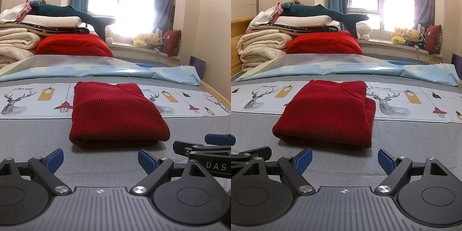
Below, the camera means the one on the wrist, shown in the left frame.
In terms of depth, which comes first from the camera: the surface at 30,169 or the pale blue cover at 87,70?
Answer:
The surface at 30,169.
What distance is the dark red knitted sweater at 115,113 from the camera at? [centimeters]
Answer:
33.0 cm.
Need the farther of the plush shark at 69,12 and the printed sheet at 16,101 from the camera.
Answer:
The plush shark.
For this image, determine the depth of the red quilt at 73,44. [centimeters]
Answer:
77.9 cm.
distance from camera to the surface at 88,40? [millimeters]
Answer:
805 mm.
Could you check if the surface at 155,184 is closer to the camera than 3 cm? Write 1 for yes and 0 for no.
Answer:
0
